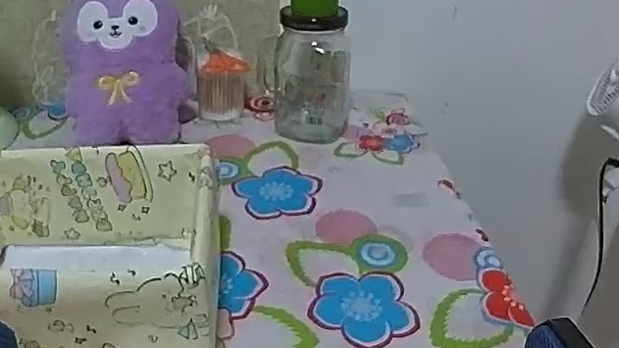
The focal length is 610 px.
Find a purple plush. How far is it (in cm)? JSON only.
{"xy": [126, 91], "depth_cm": 63.1}
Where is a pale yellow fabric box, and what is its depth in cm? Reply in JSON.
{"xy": [141, 206], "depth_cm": 46.5}
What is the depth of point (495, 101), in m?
0.81
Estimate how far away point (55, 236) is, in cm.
47.3
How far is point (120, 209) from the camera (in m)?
0.47
